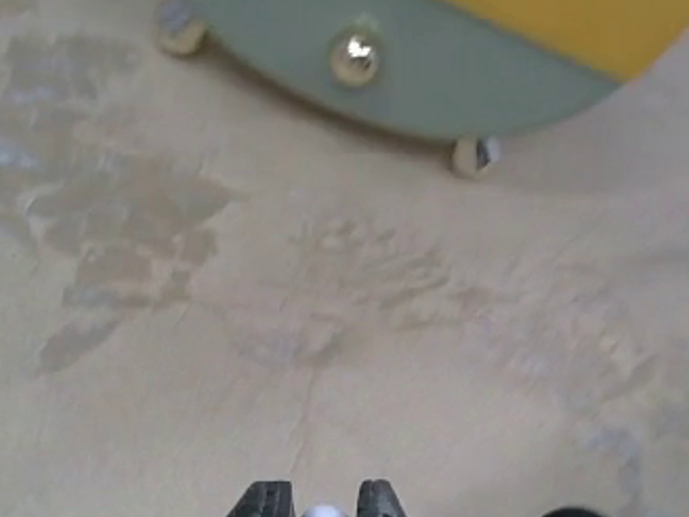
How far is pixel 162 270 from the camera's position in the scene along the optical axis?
33.2 centimetres

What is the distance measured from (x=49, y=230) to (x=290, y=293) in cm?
9.8

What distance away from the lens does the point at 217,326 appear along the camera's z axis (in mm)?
326

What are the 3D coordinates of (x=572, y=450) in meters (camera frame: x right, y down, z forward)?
(0.100, 0.085, 0.350)

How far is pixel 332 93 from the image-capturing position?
1.249ft

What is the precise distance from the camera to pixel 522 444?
34.3 cm

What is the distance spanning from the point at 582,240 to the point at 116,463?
0.27 meters

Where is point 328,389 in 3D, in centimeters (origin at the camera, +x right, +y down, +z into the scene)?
(-0.6, 5.3, 32.6)

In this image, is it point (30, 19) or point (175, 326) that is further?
point (30, 19)

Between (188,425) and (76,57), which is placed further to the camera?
(76,57)

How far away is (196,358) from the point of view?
1.031 ft

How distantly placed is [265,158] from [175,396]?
130 mm

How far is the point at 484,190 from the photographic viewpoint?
42.5 centimetres

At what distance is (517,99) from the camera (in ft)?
1.19

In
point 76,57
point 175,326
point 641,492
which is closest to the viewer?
point 175,326

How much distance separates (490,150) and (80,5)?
0.21 m

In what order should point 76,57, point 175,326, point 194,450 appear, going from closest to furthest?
point 194,450 < point 175,326 < point 76,57

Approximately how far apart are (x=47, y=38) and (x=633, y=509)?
33.3 cm

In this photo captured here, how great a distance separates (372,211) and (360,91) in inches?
2.13

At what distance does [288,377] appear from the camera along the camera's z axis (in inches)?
12.74

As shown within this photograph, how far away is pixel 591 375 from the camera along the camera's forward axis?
1.241ft

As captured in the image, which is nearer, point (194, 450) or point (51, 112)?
point (194, 450)

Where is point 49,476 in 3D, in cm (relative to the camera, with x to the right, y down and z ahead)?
(-9.9, 7.3, 27.0)
